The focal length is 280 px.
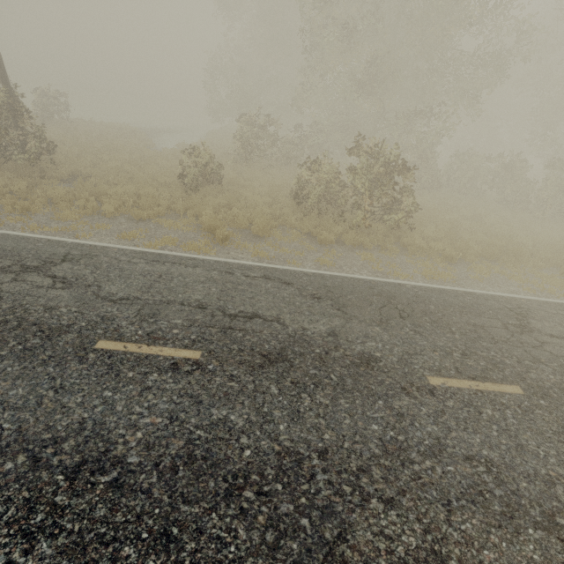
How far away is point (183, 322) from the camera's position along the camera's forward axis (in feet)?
18.1

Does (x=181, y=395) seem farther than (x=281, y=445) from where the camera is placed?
Yes

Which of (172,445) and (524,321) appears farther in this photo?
(524,321)

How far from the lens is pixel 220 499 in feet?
10.7

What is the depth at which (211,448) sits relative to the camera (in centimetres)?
367

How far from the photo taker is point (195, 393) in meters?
4.28

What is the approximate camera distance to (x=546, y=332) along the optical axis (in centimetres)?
685

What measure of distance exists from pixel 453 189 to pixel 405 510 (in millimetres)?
20525

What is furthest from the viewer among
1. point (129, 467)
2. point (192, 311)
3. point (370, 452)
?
point (192, 311)

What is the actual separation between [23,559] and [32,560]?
9 centimetres

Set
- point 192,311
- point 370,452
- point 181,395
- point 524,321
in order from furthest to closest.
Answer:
point 524,321, point 192,311, point 181,395, point 370,452

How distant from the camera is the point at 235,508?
320cm

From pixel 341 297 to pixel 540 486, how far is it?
448 centimetres

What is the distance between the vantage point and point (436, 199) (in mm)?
17016

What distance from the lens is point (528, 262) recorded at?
10953mm

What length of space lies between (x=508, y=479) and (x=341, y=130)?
21.5 meters

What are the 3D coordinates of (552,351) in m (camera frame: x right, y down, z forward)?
(5.98, 1.53, 6.25)

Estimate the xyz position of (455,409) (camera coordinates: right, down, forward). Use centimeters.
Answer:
(285, 209, 464)

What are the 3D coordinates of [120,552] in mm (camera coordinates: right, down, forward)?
(-1607, 2684, 2803)

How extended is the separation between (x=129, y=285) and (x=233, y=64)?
3042cm

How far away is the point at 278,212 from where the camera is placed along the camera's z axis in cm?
1216

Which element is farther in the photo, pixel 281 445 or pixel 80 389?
pixel 80 389

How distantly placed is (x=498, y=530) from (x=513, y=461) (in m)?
1.08
